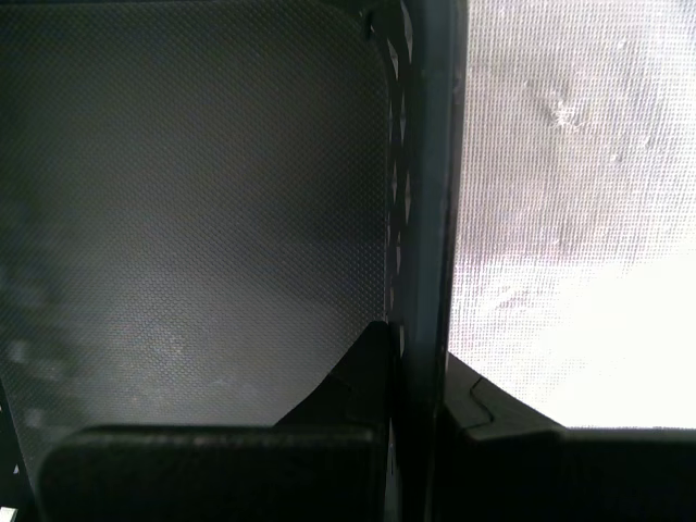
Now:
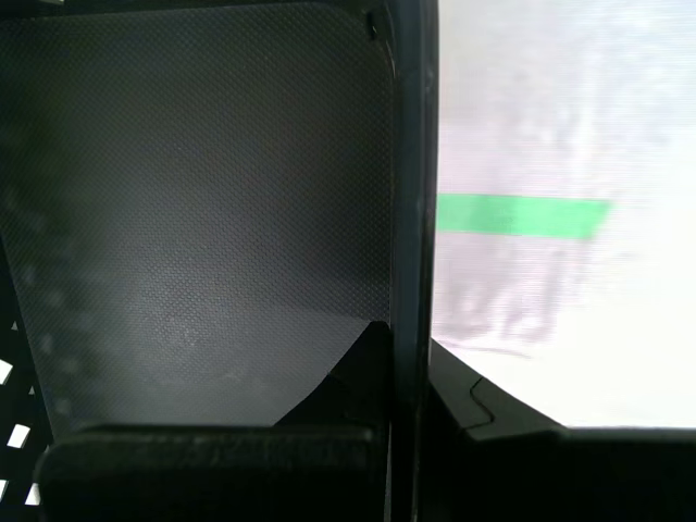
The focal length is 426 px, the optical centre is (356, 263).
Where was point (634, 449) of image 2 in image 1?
on the gripper
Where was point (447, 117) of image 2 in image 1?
out of view
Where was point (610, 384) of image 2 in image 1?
out of view
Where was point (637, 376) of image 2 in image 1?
out of view
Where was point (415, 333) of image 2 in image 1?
on the gripper
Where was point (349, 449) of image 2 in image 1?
on the gripper
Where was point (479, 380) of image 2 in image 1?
on the gripper
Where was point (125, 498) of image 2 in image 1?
on the gripper
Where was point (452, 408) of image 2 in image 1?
on the gripper
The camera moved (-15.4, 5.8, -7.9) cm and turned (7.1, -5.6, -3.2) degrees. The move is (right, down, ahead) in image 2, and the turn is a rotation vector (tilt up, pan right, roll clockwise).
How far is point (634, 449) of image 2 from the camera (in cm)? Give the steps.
Match in image 1: it moves with the camera, so can't triangulate
Estimated depth ≈ 3.5 cm
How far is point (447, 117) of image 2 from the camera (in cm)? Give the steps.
Match in image 1: out of view, so can't triangulate
Estimated depth ≈ 20.4 cm
